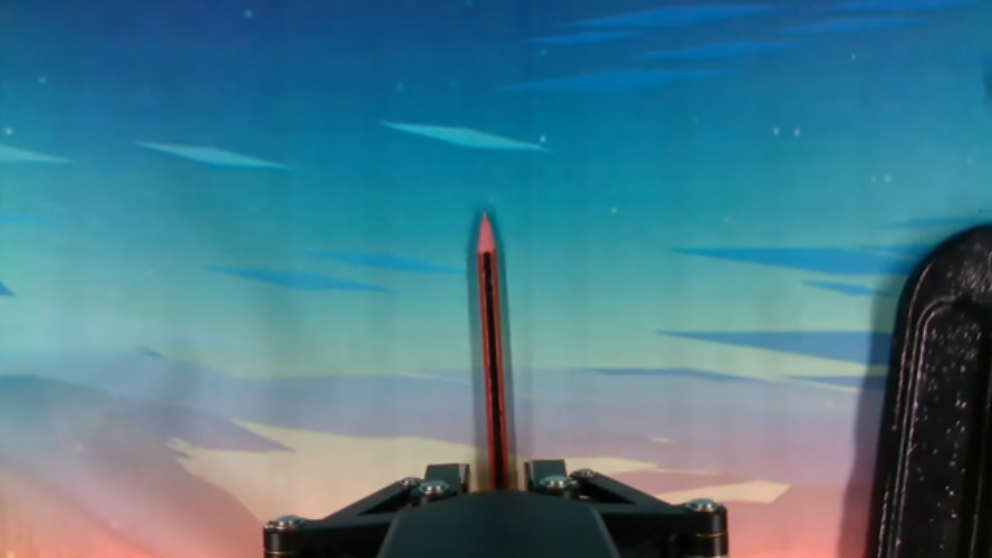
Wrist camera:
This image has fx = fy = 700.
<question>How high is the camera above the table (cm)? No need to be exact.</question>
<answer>29</answer>
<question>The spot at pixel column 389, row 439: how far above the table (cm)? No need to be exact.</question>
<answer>0</answer>
